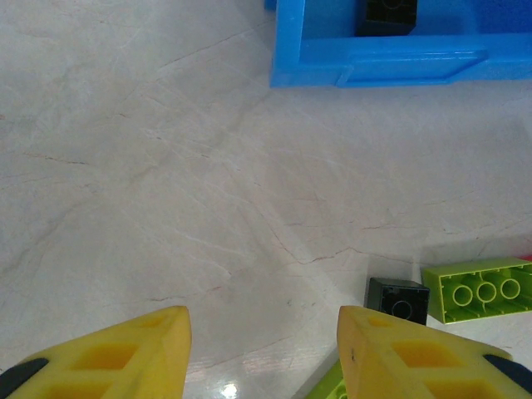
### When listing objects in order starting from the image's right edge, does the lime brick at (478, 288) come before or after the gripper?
before

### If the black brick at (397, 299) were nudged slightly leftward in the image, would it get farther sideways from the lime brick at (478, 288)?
yes

